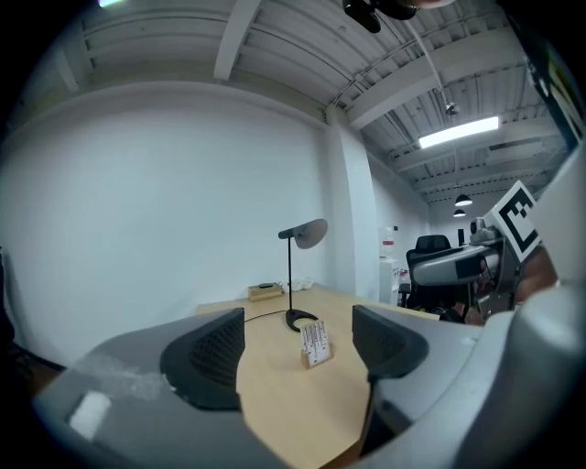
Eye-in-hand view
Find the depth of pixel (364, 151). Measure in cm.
151.9 cm.

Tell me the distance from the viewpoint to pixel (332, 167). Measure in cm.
141.4 cm.

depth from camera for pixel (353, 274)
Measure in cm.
124.5 cm.

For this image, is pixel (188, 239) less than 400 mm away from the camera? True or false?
False.

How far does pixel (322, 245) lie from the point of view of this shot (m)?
1.354 m.

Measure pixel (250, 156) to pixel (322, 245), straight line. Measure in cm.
104.4 cm.

